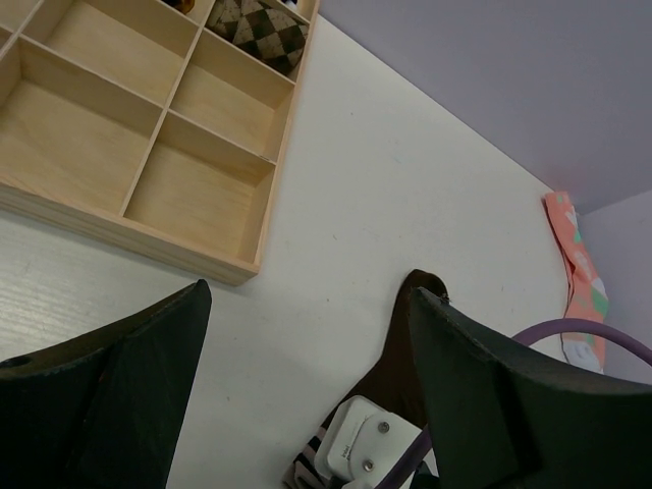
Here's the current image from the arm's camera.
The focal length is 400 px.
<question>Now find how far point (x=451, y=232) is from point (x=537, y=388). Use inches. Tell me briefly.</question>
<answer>Straight line: 22 in.</answer>
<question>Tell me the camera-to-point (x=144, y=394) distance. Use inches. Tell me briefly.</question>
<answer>Maybe 4 in.</answer>
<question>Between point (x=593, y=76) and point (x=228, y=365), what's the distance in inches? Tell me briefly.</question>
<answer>Straight line: 26 in.</answer>
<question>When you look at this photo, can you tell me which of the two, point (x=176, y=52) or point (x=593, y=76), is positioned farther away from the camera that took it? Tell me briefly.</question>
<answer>Point (x=593, y=76) is further.</answer>
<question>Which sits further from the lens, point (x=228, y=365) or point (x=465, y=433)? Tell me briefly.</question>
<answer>Probably point (x=228, y=365).</answer>
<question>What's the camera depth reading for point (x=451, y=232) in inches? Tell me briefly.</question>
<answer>About 23 in from the camera.</answer>
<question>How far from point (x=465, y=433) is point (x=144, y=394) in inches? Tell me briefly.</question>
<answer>Close to 3 in.</answer>
